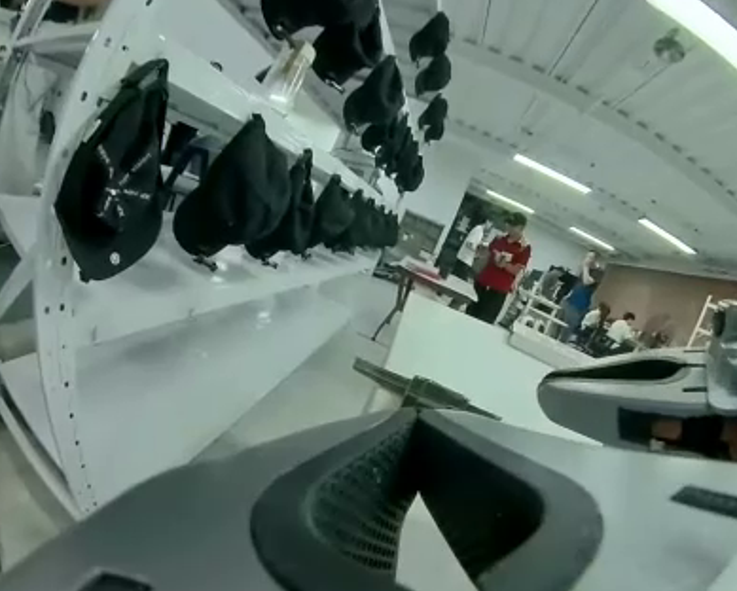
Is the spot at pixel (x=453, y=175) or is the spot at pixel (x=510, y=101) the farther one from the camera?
The spot at pixel (x=453, y=175).
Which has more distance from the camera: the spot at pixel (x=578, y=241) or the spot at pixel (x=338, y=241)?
The spot at pixel (x=578, y=241).
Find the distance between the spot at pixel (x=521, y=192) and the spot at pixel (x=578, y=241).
4.7 ft.
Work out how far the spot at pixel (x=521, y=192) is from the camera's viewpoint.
14.3 ft.
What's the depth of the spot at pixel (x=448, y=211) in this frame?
15.7 ft.
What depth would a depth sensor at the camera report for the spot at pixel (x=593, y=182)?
11.6 ft.
